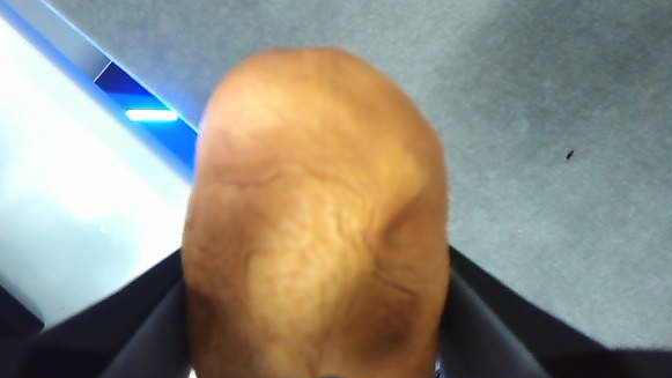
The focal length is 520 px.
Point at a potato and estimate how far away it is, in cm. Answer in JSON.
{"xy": [315, 241], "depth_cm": 8.5}
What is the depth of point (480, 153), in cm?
29.6
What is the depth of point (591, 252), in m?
0.30
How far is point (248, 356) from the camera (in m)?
0.09
